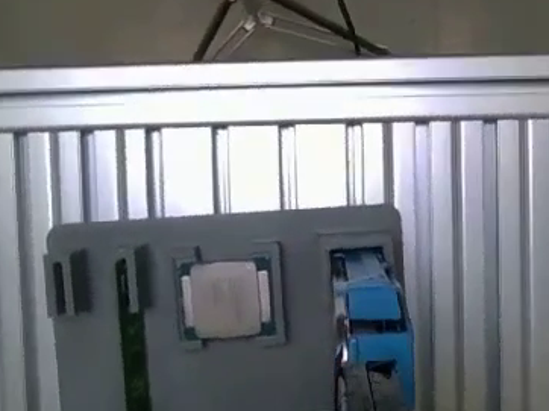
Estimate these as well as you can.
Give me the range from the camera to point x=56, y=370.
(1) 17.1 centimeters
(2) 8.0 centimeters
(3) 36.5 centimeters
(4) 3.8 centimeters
(3) 36.5 centimeters
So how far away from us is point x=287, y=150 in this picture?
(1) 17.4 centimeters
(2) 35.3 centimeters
(2) 35.3 centimeters
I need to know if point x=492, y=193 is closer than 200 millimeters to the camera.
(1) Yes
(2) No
(2) No
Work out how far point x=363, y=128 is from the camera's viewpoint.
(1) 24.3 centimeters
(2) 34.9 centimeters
(2) 34.9 centimeters
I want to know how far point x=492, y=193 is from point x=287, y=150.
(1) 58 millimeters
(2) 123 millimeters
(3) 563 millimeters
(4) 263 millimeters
(2) 123 millimeters
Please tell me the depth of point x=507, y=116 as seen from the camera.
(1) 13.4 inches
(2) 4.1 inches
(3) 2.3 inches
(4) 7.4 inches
(1) 13.4 inches
